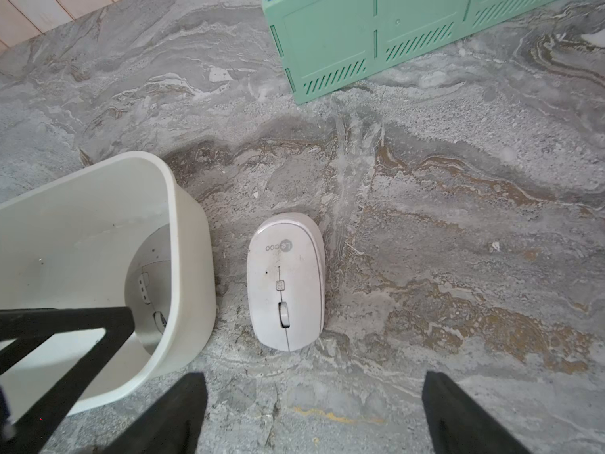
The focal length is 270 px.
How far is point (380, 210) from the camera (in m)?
0.221
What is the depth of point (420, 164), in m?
0.224
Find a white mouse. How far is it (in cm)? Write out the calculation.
Location: (285, 253)
Edges: (247, 281), (324, 281)
Size in pixels = 324 - 247 = 77 px
Real size ≈ 5.8 cm
Distance from the camera = focal length * real size / size in pixels = 270 * 5.8 / 77 = 20.3 cm
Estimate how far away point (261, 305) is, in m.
0.196
